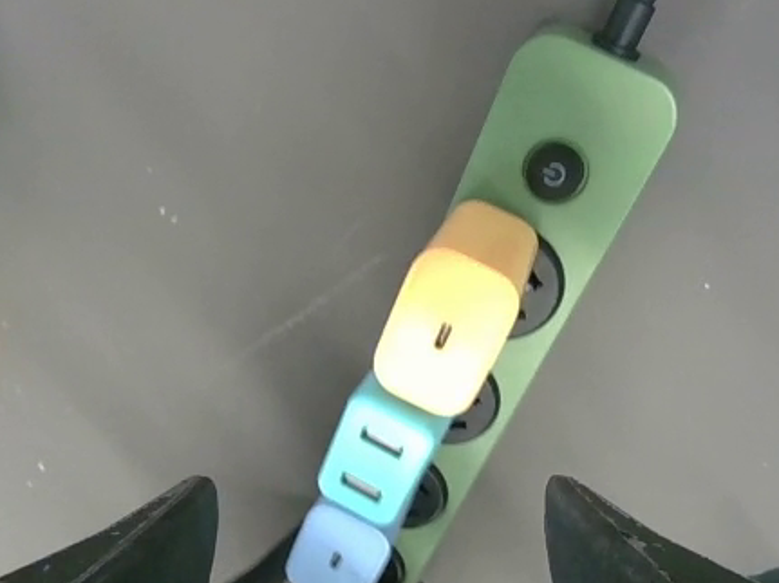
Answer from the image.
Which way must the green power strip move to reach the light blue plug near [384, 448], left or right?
Left.

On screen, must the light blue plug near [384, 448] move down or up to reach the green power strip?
Up.

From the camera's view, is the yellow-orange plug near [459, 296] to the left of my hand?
No.

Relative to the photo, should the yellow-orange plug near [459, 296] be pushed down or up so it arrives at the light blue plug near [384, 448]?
Down.

